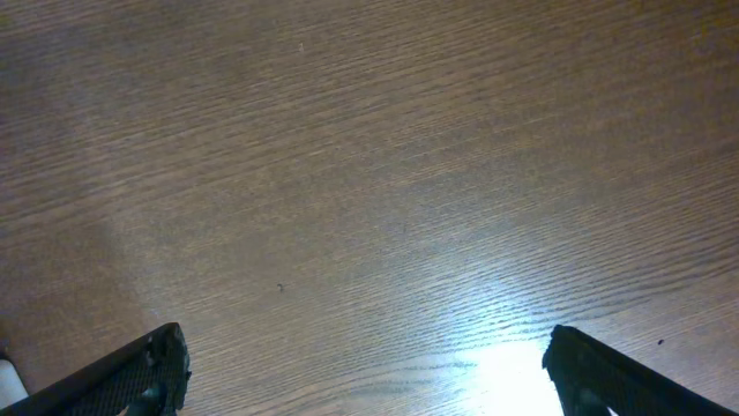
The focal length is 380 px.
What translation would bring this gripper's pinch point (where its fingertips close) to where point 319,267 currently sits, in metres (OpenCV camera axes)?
(-0.029, 0.004, 0.142)

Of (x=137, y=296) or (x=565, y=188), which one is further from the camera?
(x=565, y=188)

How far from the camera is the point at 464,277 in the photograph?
0.249 m

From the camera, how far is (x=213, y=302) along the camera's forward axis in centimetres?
23.2

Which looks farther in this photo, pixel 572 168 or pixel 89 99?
pixel 572 168

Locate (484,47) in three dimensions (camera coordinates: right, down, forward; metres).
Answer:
(0.073, -0.099, 0.232)

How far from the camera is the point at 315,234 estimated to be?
0.234 metres

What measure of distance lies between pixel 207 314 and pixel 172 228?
0.189 ft

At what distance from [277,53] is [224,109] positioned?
4.5 centimetres

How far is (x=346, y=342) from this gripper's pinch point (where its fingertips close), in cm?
16.0

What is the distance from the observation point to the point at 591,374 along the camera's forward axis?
7.6cm

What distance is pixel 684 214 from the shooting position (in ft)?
0.863

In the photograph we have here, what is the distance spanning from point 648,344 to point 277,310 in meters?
0.269

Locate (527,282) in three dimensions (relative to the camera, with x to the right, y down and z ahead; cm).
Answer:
(11.0, 5.2, 25.5)

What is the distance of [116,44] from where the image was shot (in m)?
0.207

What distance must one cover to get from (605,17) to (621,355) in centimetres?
24.6

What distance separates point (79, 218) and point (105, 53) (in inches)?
3.76

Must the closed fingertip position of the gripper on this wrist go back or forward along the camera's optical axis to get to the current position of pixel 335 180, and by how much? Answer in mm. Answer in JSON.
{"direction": "forward", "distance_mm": 136}

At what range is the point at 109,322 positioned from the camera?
0.740 ft

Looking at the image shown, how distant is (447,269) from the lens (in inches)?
9.72

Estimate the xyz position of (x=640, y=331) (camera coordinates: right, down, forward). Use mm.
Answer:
(200, 91, 271)

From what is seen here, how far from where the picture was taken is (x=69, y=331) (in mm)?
223

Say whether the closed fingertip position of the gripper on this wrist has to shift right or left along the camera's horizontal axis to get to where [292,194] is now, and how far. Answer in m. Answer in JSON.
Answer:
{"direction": "left", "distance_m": 0.045}

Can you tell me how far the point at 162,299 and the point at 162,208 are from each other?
2.22 inches
